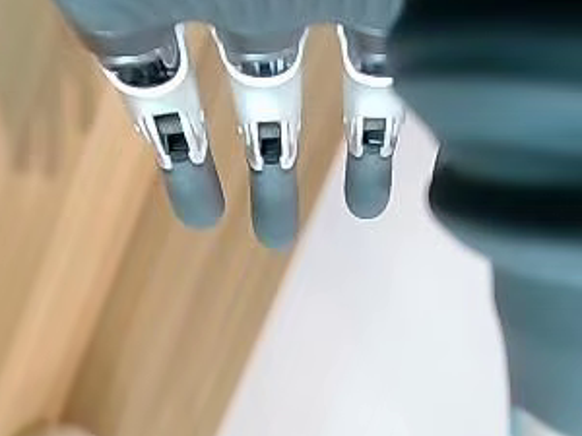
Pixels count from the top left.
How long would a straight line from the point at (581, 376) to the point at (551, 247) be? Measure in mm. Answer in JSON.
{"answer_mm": 16}
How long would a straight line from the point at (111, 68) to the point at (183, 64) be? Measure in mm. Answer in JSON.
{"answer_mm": 16}
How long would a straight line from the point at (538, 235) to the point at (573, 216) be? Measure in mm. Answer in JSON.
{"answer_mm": 4}
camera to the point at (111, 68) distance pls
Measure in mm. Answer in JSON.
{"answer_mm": 111}
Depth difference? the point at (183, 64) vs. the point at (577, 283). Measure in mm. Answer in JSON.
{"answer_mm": 60}
